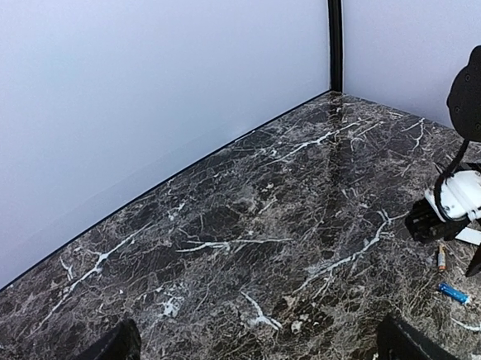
How far away is the small blue battery from the hand's fingertips? Tell me briefly. Answer: Close to 31.4cm.
